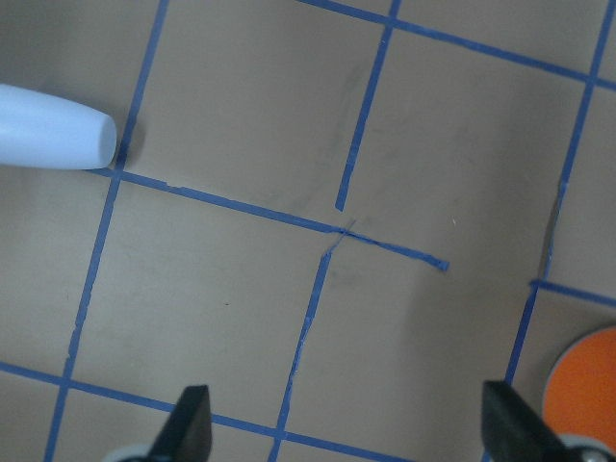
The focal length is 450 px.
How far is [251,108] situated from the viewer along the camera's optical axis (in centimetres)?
48.7

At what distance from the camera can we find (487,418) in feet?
0.46

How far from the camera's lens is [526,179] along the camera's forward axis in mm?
499

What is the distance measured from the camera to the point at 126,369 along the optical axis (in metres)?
0.50

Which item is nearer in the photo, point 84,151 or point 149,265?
point 84,151

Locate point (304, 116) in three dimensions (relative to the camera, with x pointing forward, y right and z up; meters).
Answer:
(0.489, -0.005, 0.126)

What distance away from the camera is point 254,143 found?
0.49 metres

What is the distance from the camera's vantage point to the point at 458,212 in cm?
49.9

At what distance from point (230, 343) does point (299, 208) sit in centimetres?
16.9

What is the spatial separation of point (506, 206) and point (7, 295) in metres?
0.56

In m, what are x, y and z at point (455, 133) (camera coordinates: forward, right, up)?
(0.495, 0.162, 0.110)

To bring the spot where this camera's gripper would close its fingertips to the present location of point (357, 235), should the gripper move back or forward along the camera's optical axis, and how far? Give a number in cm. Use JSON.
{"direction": "forward", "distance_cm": 33.7}

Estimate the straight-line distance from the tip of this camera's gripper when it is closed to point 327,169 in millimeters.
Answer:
356

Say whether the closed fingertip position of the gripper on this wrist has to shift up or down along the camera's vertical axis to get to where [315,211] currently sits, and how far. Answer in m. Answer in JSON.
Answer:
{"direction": "up", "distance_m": 0.081}

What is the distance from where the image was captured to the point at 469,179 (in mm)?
498

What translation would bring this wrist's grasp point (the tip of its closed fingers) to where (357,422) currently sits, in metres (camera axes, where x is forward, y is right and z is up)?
(0.347, 0.043, -0.158)

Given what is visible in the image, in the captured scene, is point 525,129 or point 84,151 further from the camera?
point 525,129

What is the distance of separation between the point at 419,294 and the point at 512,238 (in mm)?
122

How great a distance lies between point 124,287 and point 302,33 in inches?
13.38

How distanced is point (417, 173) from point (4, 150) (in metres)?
0.42

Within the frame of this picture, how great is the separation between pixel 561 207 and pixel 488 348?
0.589 ft

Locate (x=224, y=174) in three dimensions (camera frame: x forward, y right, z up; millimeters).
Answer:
(490, -93, 63)

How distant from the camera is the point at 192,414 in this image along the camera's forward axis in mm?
126

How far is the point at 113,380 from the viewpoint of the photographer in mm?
498
